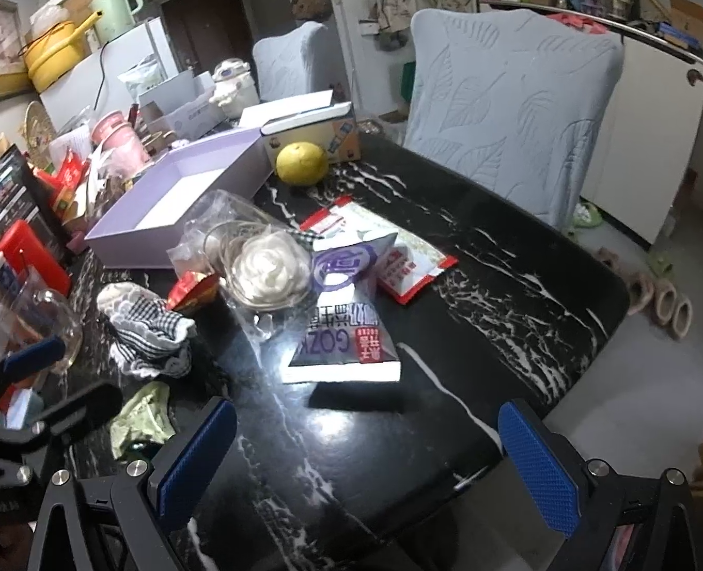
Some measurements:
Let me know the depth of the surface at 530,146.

~42.9 centimeters

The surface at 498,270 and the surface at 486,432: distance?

~12.5 centimeters

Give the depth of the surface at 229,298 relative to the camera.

~23.1 centimeters

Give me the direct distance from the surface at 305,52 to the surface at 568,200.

~57.7 centimeters

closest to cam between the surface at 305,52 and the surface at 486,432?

the surface at 486,432

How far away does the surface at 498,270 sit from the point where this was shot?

~22.4 centimeters

